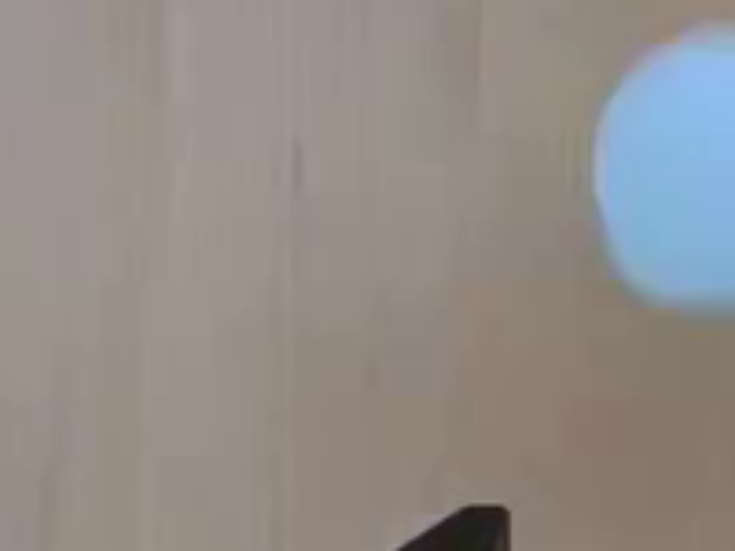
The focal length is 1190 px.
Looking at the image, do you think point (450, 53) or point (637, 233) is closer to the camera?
point (637, 233)

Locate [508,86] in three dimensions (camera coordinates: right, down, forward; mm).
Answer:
(22, -28, 180)

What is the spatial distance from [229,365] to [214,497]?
2.0cm

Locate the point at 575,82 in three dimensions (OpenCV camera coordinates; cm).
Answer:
(3.1, -2.9, 17.8)

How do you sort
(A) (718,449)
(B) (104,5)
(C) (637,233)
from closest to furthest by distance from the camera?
(C) (637,233), (A) (718,449), (B) (104,5)

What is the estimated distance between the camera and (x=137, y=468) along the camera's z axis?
19.2 cm

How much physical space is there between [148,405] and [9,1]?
2.51 inches

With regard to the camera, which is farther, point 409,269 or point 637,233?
point 409,269

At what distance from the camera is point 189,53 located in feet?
0.624

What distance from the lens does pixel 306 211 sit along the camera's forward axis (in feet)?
0.611

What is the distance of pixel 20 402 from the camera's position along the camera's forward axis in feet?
0.641

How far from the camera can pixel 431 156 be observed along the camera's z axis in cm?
18.3

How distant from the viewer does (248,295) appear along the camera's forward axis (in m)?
0.188

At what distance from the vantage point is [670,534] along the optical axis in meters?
0.174

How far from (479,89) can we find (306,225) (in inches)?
1.30

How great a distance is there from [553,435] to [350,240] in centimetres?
4.2

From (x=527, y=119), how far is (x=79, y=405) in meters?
0.081

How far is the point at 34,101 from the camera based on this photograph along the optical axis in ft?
0.640

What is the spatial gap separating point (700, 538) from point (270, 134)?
3.51 inches

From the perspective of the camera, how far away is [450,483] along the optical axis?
0.182 metres

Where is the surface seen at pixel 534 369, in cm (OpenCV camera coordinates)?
(2.5, 1.4, 17.9)

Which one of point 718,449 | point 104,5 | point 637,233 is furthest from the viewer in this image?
point 104,5
